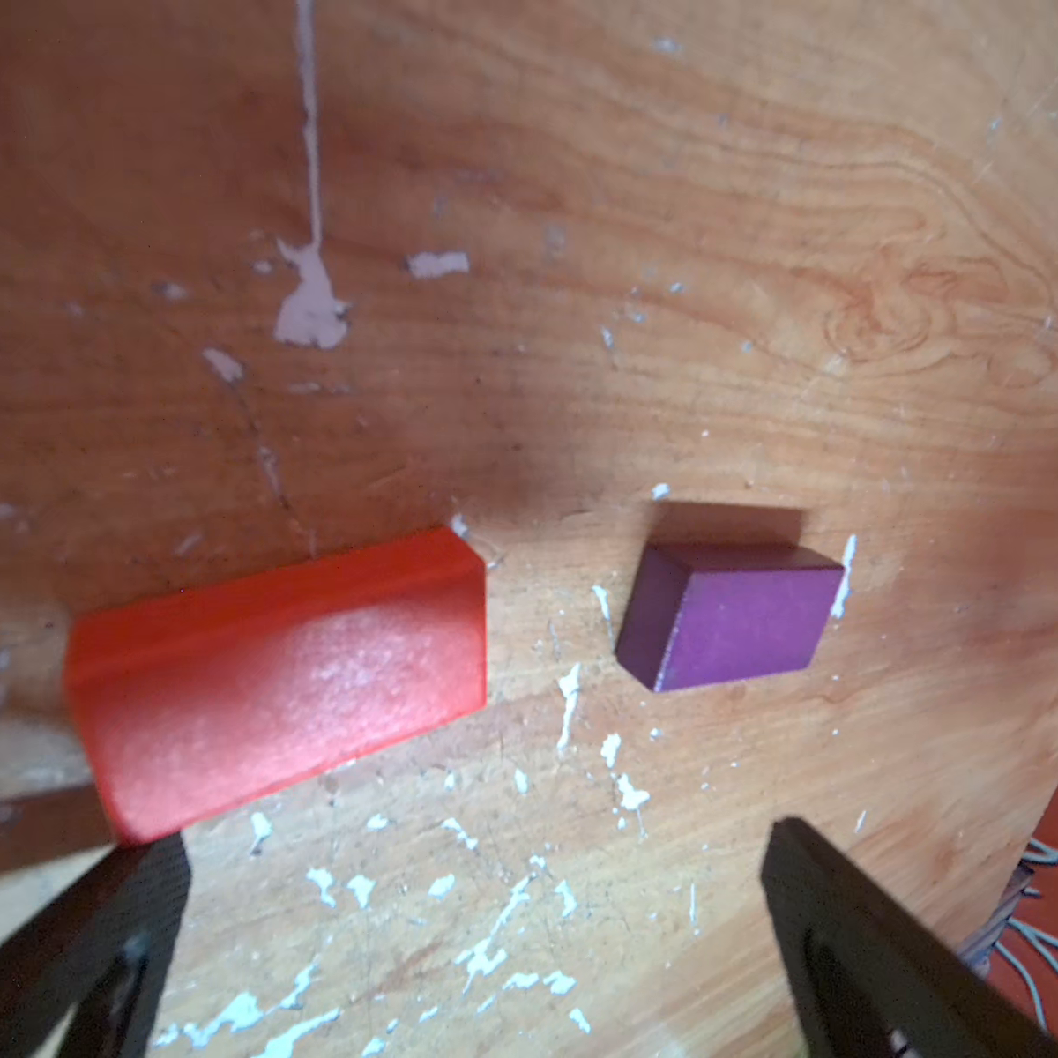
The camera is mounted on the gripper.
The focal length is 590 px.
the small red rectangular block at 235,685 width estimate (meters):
0.03
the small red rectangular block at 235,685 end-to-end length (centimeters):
6
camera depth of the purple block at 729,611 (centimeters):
13
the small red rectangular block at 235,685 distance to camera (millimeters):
84
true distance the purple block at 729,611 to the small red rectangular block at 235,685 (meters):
0.10
